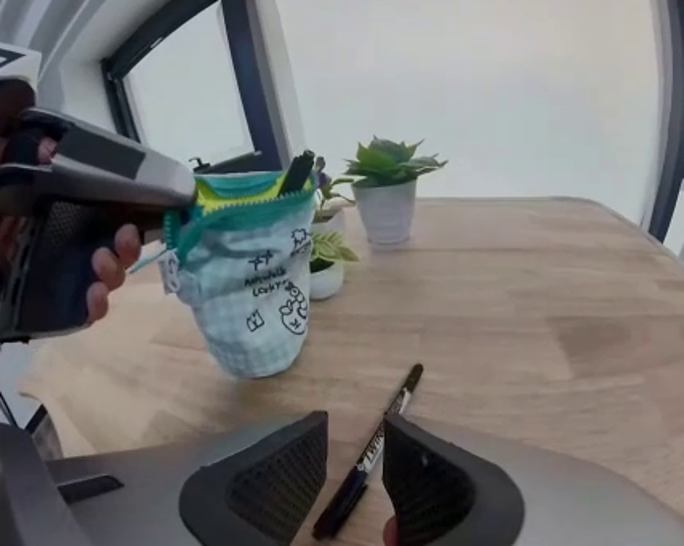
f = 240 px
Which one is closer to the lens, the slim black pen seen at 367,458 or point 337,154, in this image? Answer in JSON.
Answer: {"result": "slim black pen seen at 367,458"}
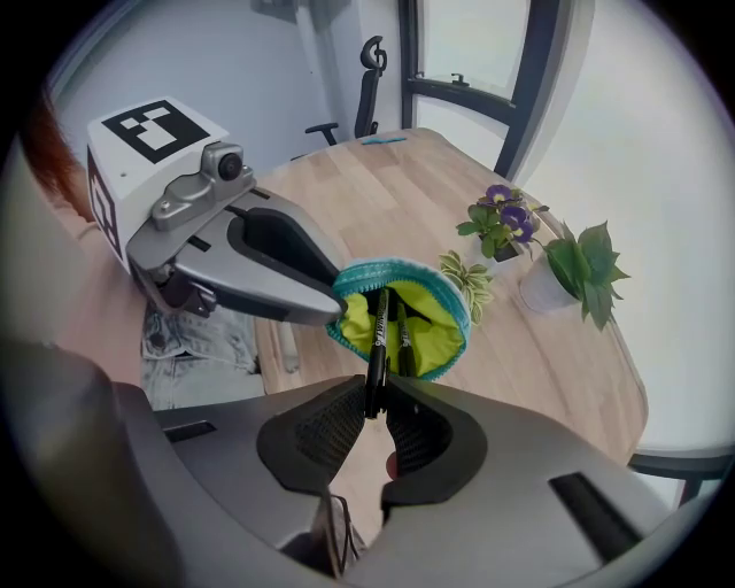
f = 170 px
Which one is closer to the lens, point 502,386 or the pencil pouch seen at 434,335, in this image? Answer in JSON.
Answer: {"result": "pencil pouch seen at 434,335"}
